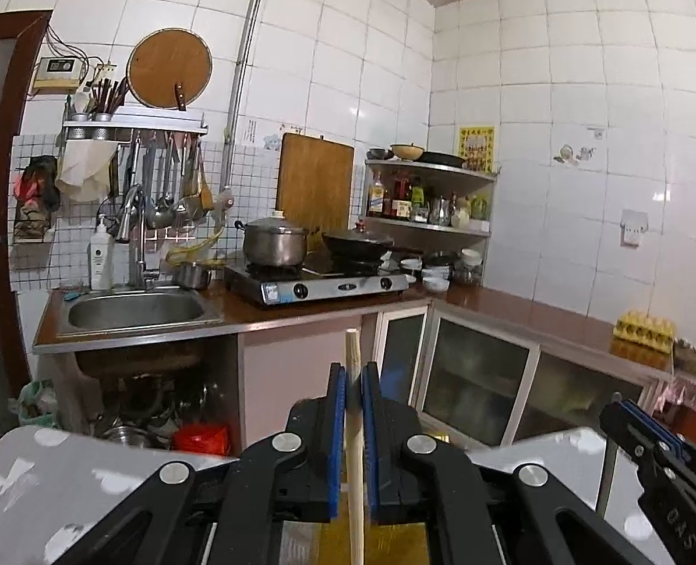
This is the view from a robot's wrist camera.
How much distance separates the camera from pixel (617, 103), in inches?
Approximately 50.5 inches
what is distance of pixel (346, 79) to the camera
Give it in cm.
Approximately 174.3 centimeters
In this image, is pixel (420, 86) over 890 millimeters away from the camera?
Yes
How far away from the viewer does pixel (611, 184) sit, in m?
Approximately 1.389 meters
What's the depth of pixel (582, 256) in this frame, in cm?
Approximately 155.1 centimeters
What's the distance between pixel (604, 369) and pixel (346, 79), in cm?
Approximately 183.9 centimeters
